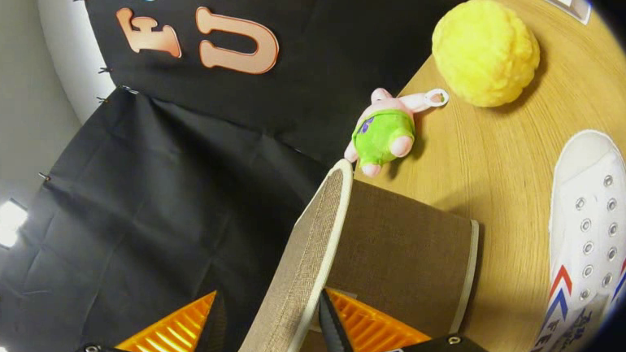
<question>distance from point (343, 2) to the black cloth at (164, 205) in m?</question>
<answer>approximately 1.020 meters</answer>
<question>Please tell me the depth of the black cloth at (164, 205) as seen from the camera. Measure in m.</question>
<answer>approximately 0.937 meters</answer>
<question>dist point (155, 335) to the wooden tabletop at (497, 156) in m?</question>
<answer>approximately 0.355 meters</answer>
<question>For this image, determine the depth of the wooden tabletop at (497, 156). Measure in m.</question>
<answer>approximately 0.262 meters</answer>
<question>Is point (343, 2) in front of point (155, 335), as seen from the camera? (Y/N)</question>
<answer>N</answer>
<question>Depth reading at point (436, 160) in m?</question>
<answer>approximately 0.401 meters</answer>
